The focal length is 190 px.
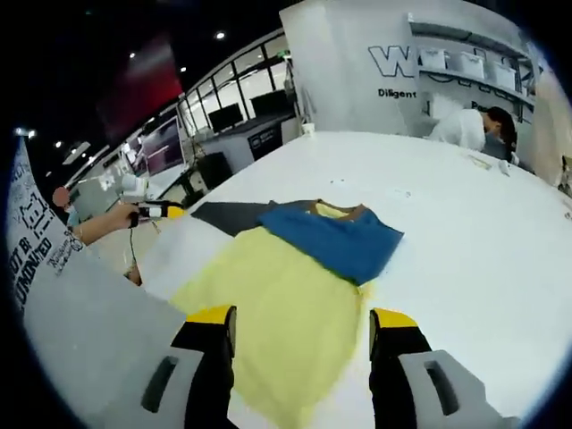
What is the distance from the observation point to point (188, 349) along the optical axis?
5.5 centimetres
